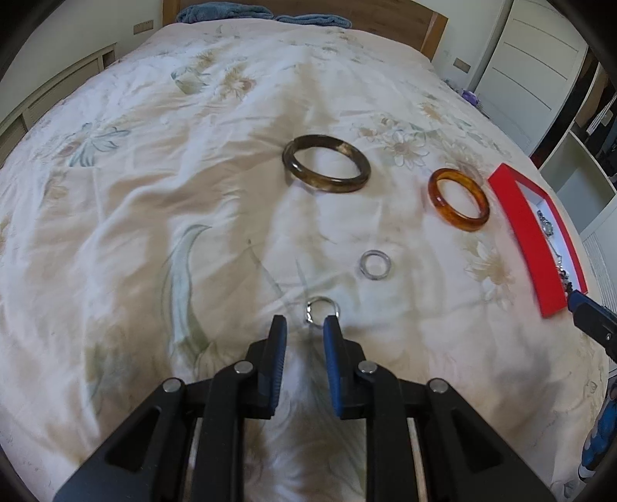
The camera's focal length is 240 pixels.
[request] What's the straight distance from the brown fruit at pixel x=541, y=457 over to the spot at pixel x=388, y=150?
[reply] Not in this picture.
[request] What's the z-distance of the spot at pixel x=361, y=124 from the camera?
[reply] Approx. 24.7 centimetres.
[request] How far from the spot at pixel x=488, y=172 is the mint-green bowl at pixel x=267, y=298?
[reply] Can't see any mint-green bowl.
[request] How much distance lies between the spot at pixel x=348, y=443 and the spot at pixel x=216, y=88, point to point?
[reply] Approx. 40.2 centimetres.
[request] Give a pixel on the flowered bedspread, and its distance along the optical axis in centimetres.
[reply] x=154, y=193, 12.9 centimetres
